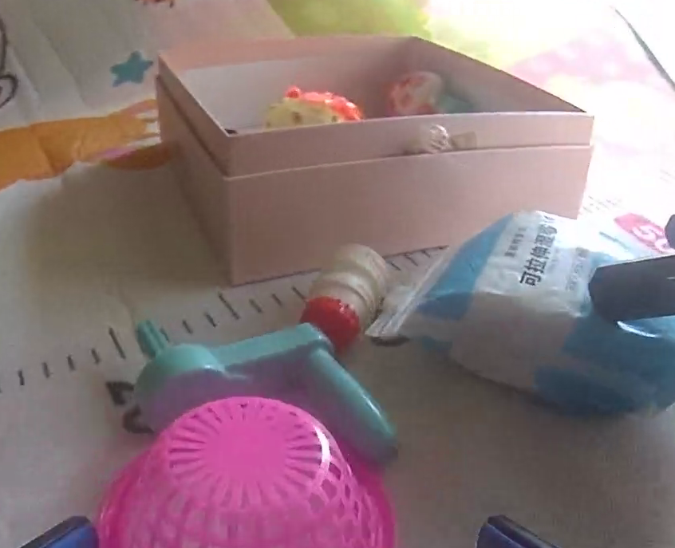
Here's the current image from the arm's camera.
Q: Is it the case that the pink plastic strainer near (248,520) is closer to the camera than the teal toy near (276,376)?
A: Yes
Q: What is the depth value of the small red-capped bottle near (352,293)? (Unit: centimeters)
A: About 22.3 cm from the camera.
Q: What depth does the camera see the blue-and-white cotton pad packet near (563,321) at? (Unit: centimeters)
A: 18.7 cm from the camera.
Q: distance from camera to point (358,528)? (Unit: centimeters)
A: Its depth is about 13.0 cm.
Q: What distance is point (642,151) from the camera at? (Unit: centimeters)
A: I'd say 43.1 cm.
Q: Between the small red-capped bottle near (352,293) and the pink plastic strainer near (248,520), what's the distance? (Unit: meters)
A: Roughly 0.118 m.
